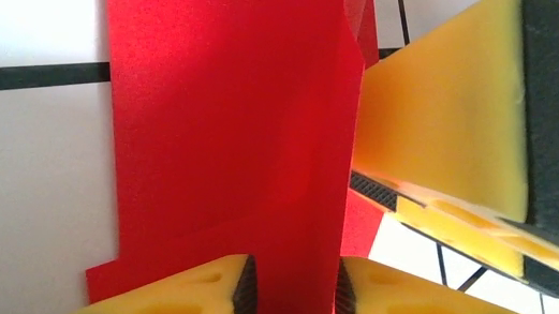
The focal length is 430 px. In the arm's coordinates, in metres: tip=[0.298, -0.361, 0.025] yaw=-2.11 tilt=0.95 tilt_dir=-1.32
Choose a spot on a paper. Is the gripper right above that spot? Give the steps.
Paper: at (227, 75)
Where the gripper would land: (272, 269)
Error right in the picture ≈ -0.010 m
Error up in the picture ≈ 0.046 m
Picture right, in the arm's axes = (cos(yaw), sin(yaw)) = (cos(-2.11), sin(-2.11)) = (-0.513, -0.858)
Picture up, in the arm's axes = (-sin(yaw), cos(yaw)) = (0.858, -0.513)
Move = error right · picture right + error up · picture up = -0.010 · (-0.513, -0.858) + 0.046 · (0.858, -0.513) = (0.045, -0.015) m
Goal = tip + move = (0.298, -0.361) + (0.045, -0.015) = (0.343, -0.376) m
Length of the move = √(0.045² + (-0.015)²) = 0.047 m
Lined up (within 0.02 m)? 0.047 ≥ 0.02, so no
